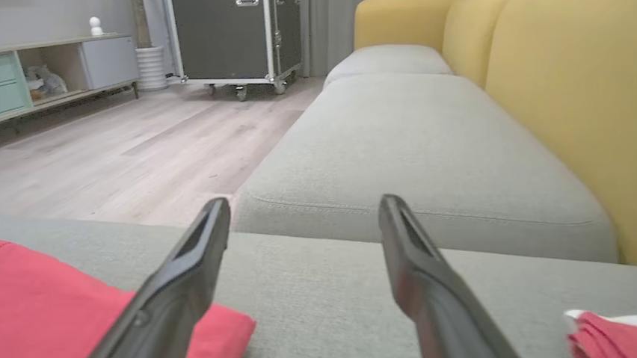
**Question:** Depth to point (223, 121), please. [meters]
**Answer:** Around 2.17 m.

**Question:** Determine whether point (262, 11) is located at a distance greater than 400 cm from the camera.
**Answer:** No.

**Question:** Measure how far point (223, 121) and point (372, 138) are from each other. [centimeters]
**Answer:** It comes to 165 cm.

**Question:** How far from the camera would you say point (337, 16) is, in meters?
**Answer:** Maybe 3.31 m.

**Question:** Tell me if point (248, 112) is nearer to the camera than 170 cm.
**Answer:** No.

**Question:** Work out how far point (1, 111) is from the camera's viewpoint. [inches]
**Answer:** About 70 in.

